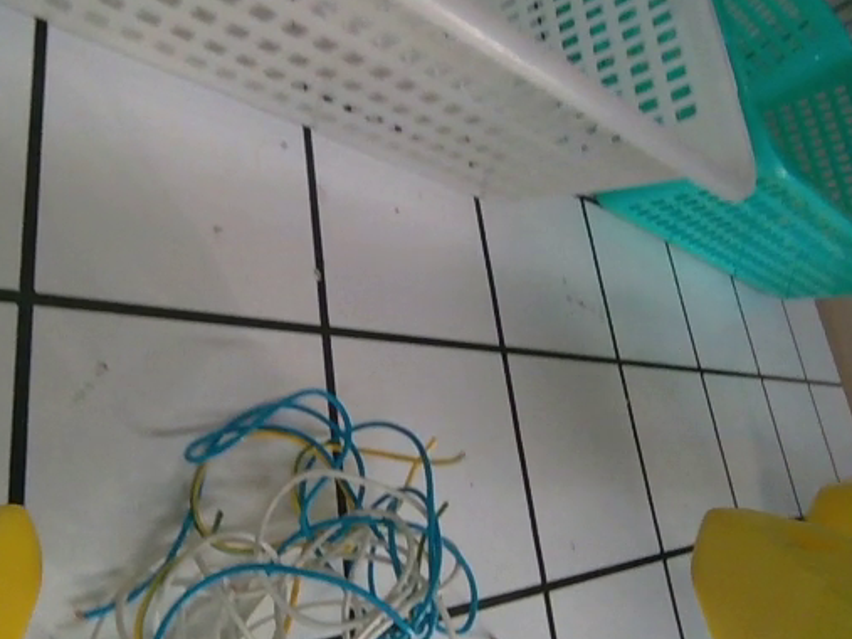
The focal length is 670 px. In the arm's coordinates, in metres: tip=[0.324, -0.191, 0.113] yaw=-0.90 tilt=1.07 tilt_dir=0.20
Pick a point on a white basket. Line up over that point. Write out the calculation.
White basket: pixel (504, 41)
Spot straight below the gripper: (95, 568)
Offset right in the image ≈ 0.041 m
Offset up in the image ≈ 0.118 m
Image right, in the arm's axes = (cos(yaw), sin(yaw)) = (cos(-0.90), sin(-0.90)) = (0.622, -0.783)
Image up, in the arm's axes = (-sin(yaw), cos(yaw)) = (0.783, 0.622)
Move = offset right · image right + offset up · image up = 0.041 · (0.622, -0.783) + 0.118 · (0.783, 0.622) = (0.118, 0.041) m
Target = tip + move = (0.324, -0.191) + (0.118, 0.041) = (0.442, -0.150) m
Distance to move = √(0.118² + 0.041²) = 0.125 m
Lined up to begin with (within 0.02 m)? 0.125 ≥ 0.02, so no
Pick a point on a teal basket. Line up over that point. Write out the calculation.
Teal basket: pixel (812, 234)
Spot straight below the gripper: (95, 568)
Offset right in the image ≈ 0.362 m
Offset up in the image ≈ 0.191 m
Image right, in the arm's axes = (cos(yaw), sin(yaw)) = (cos(-0.90), sin(-0.90)) = (0.622, -0.783)
Image up, in the arm's axes = (-sin(yaw), cos(yaw)) = (0.783, 0.622)
Move = offset right · image right + offset up · image up = 0.362 · (0.622, -0.783) + 0.191 · (0.783, 0.622) = (0.375, -0.165) m
Target = tip + move = (0.324, -0.191) + (0.375, -0.165) = (0.699, -0.356) m
Distance to move = √(0.375² + (-0.165)²) = 0.410 m
Lined up to begin with (within 0.02 m)? 0.410 ≥ 0.02, so no
